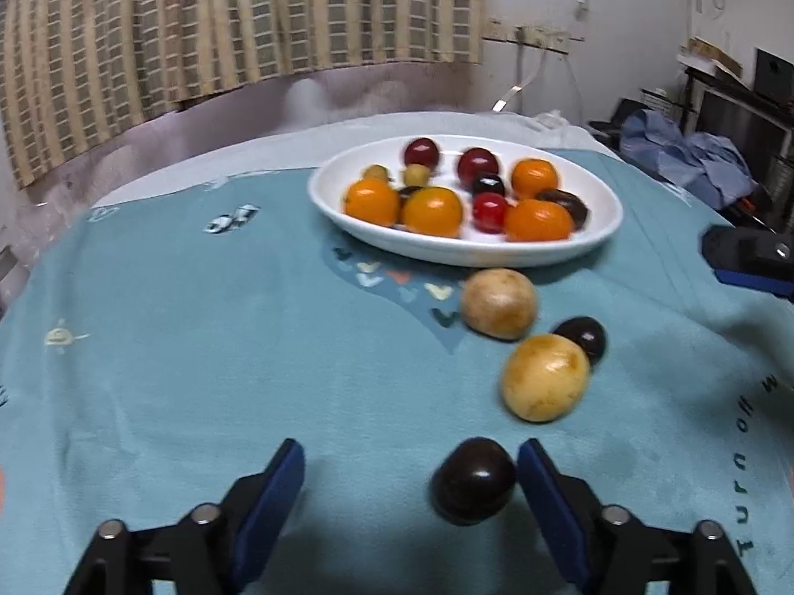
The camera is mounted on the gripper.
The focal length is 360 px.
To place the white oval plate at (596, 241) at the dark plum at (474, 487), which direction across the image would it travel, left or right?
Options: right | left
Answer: left
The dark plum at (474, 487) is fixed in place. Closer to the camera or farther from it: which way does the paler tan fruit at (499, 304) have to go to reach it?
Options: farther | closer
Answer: closer
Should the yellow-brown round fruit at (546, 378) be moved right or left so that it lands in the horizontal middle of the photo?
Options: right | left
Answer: left
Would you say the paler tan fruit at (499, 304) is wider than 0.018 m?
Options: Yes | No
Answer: Yes
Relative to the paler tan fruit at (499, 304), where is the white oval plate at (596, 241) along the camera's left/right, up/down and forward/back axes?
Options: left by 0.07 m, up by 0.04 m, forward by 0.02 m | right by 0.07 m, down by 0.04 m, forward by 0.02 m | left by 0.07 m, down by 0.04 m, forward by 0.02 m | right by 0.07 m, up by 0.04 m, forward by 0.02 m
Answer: right by 0.07 m, up by 0.04 m, forward by 0.02 m
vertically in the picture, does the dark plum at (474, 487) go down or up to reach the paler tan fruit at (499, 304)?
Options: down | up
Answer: up
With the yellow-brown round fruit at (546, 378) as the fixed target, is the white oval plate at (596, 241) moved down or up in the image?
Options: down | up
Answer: down
